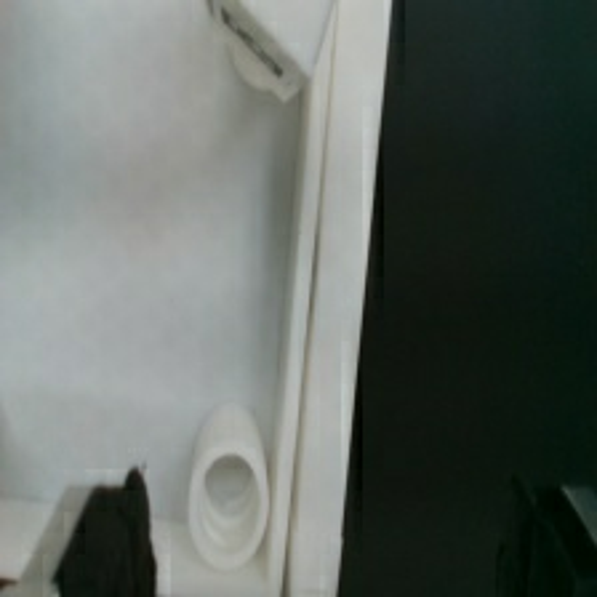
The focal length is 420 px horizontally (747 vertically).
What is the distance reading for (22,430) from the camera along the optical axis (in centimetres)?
18.5

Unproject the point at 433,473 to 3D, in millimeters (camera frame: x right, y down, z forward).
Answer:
(67, 52, 218)

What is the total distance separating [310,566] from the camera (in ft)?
0.602

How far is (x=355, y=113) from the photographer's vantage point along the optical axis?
166 mm

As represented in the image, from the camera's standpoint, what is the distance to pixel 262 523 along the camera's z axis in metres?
0.181

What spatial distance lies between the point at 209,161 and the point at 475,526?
0.568ft

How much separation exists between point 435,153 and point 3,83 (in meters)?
0.187

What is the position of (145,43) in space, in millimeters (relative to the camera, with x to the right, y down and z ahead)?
(-66, -59, 176)

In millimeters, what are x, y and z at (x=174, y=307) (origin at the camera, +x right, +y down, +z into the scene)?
(-58, 4, 190)

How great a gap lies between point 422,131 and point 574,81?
0.255 ft

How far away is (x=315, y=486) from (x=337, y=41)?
0.103 metres

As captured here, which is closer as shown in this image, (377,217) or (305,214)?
(305,214)

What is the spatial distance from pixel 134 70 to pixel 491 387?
0.190 metres

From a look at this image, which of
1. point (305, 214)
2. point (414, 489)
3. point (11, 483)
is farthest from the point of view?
point (414, 489)

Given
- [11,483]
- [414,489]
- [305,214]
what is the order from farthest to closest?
[414,489]
[11,483]
[305,214]

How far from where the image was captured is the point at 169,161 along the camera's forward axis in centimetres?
18.2

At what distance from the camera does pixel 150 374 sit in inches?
7.52

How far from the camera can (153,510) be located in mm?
197

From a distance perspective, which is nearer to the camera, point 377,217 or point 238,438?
point 238,438

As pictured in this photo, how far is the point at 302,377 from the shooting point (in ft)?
0.573

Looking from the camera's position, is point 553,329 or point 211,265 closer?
point 211,265

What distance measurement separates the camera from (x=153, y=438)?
0.637 ft

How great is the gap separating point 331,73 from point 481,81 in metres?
0.081
